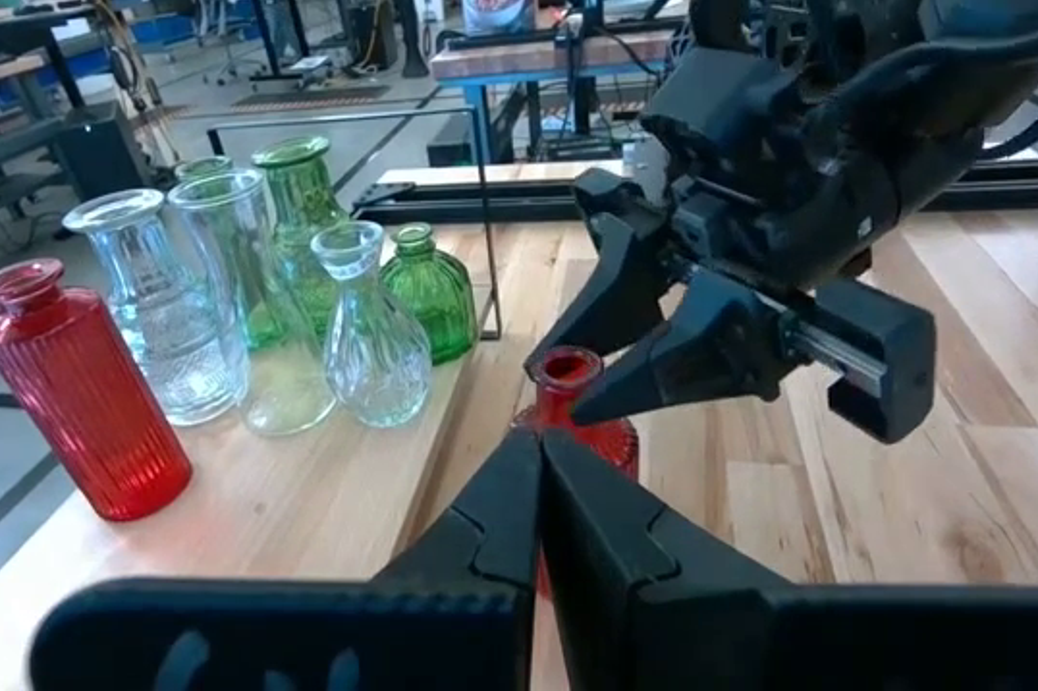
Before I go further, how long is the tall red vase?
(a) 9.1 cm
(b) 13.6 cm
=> b
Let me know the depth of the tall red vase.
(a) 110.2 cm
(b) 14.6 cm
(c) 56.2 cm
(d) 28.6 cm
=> d
